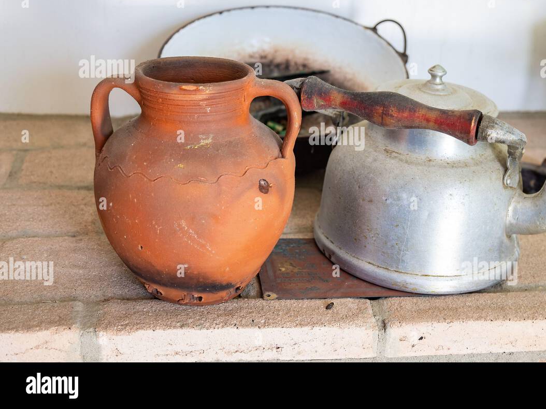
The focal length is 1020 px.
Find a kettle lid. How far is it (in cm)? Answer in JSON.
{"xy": [442, 93], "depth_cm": 97.4}
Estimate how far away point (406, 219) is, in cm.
95.3
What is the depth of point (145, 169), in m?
0.877
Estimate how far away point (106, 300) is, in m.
0.953
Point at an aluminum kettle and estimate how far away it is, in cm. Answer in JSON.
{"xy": [431, 186], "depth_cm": 94.6}
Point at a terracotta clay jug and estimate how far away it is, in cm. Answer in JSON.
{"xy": [194, 176], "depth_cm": 87.1}
